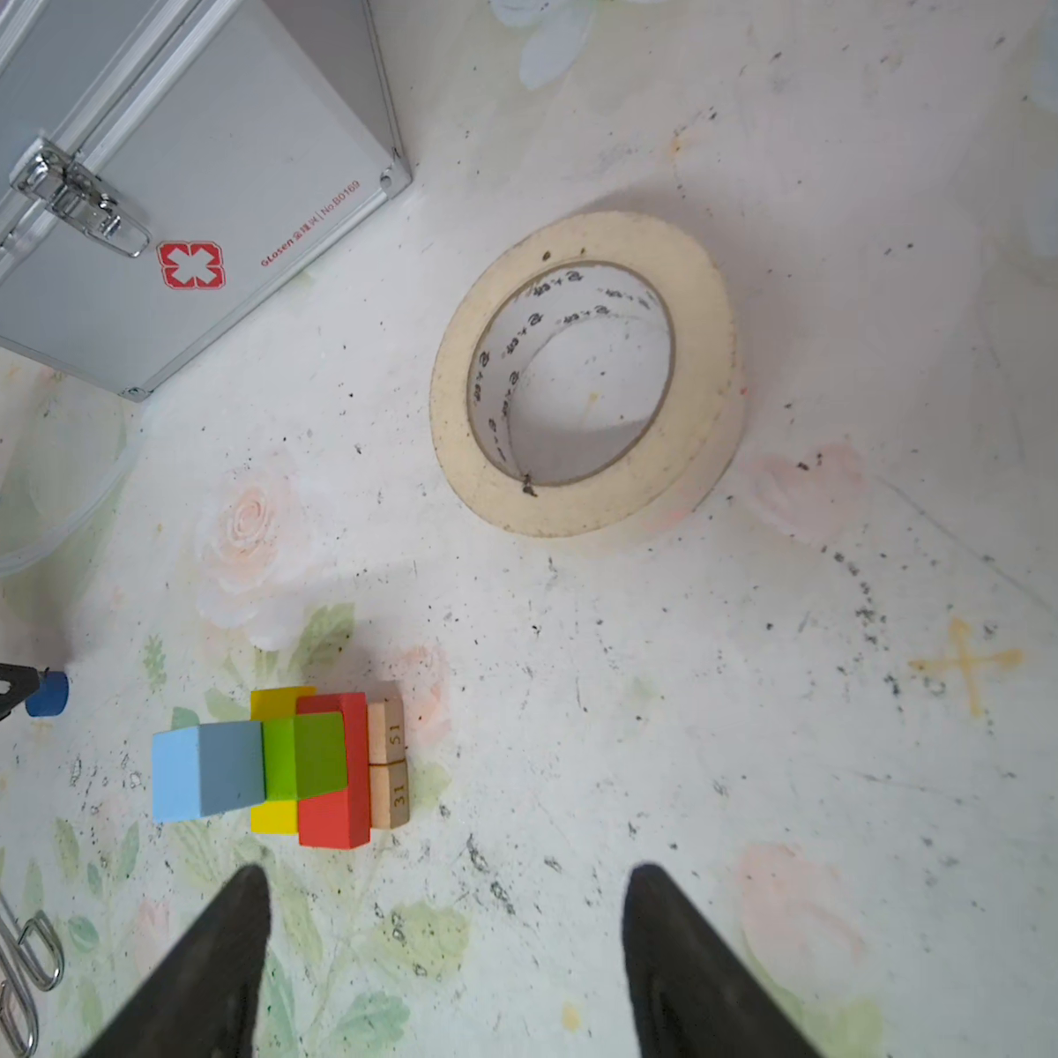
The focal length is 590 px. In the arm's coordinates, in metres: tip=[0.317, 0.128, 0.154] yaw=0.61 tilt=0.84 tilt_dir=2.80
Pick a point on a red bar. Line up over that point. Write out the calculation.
Red bar: pixel (336, 813)
Spot straight below the gripper: (658, 775)
Offset right in the image ≈ -0.126 m
Offset up in the image ≈ -0.019 m
Image right, in the arm's axes = (cos(yaw), sin(yaw)) = (cos(0.61), sin(0.61)) = (0.820, 0.573)
Image up, in the arm's axes = (-sin(yaw), cos(yaw)) = (-0.573, 0.820)
Move = offset right × image right + offset up × image up = -0.126 × (0.820, 0.573) + (-0.019) × (-0.573, 0.820) = (-0.092, -0.088) m
Goal = tip + move = (0.317, 0.128) + (-0.092, -0.088) = (0.225, 0.040) m
Distance to move = √((-0.092)² + (-0.088)²) = 0.127 m
Lined up before moving (within 0.02 m)? 0.127 ≥ 0.02, so no
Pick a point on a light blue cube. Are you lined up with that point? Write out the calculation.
Light blue cube: pixel (207, 762)
Spot straight below the gripper: (658, 775)
Offset right in the image ≈ -0.137 m
Offset up in the image ≈ 0.004 m
Image right, in the arm's axes = (cos(yaw), sin(yaw)) = (cos(0.61), sin(0.61)) = (0.820, 0.573)
Image up, in the arm's axes = (-sin(yaw), cos(yaw)) = (-0.573, 0.820)
Move = offset right × image right + offset up × image up = -0.137 × (0.820, 0.573) + 0.004 × (-0.573, 0.820) = (-0.115, -0.075) m
Goal = tip + move = (0.317, 0.128) + (-0.115, -0.075) = (0.202, 0.053) m
Distance to move = √((-0.115)² + (-0.075)²) = 0.137 m
Lined up (within 0.02 m)? 0.137 ≥ 0.02, so no
